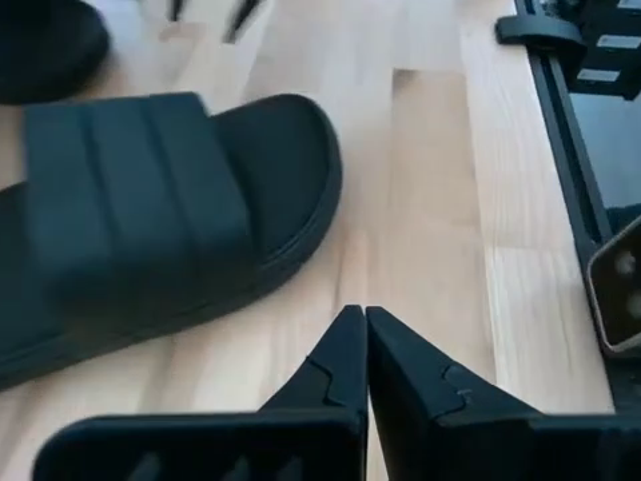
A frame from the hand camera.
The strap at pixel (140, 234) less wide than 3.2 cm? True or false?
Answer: False
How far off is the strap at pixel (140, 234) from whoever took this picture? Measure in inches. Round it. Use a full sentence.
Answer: From the viewpoint of this photo, the strap at pixel (140, 234) is 6 in away.
